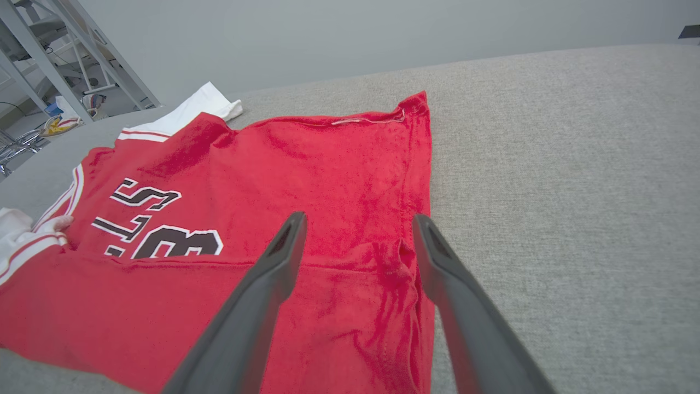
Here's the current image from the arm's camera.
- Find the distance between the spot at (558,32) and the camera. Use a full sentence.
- The depth at the spot at (558,32) is 43.3 centimeters.
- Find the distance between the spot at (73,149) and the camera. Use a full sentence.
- The depth at the spot at (73,149) is 40.2 centimeters.
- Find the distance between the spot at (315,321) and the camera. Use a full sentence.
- The depth at the spot at (315,321) is 14.6 centimeters.
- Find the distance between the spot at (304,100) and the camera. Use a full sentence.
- The depth at the spot at (304,100) is 32.1 centimeters.
